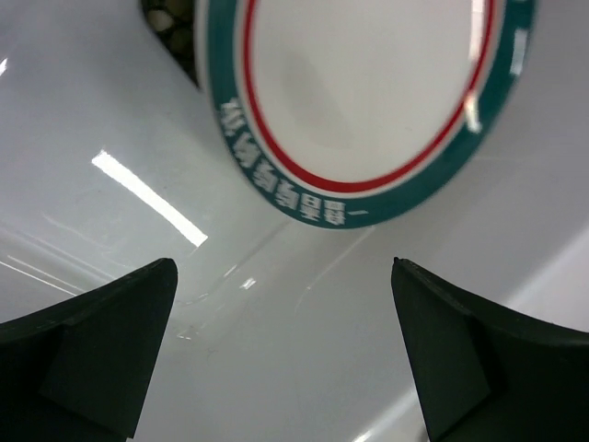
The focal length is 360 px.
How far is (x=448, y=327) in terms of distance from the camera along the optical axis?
0.095 metres

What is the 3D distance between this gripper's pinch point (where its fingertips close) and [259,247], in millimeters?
141

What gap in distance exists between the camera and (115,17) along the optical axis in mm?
182

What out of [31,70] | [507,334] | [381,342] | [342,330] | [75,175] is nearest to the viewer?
[507,334]

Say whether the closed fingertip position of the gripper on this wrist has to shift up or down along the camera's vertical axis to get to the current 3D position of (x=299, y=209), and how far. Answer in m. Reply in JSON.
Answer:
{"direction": "up", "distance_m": 0.026}

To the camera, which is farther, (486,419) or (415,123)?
(415,123)

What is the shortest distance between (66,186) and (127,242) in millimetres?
52

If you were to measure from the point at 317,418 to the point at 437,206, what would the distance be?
168mm

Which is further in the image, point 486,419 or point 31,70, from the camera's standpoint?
point 31,70

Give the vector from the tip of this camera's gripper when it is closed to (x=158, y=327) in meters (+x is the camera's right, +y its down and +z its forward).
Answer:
(-0.045, 0.021, -0.018)

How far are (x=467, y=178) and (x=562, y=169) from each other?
0.190ft

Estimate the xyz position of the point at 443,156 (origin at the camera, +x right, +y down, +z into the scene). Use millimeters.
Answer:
(97, -46, 238)

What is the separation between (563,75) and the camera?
24.5 cm

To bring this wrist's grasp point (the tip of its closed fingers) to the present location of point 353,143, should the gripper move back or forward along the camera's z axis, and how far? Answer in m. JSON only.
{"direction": "forward", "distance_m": 0.073}

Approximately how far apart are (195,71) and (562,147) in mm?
232

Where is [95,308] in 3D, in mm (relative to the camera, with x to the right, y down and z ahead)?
(-52, 21, 92)

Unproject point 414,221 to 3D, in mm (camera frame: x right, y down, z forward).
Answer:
(88, -3, 270)

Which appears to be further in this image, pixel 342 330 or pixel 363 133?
pixel 342 330

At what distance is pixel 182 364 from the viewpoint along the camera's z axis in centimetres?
28.9

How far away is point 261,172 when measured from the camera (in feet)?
0.612

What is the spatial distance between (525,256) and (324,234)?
144mm

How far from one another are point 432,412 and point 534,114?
238mm

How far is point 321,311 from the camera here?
27.1 cm

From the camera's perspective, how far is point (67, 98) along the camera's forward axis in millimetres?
190

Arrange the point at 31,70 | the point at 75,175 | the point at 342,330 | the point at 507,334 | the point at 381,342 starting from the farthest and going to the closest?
1. the point at 342,330
2. the point at 381,342
3. the point at 75,175
4. the point at 31,70
5. the point at 507,334

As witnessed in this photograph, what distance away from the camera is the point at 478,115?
232 millimetres

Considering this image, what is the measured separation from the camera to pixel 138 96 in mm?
203
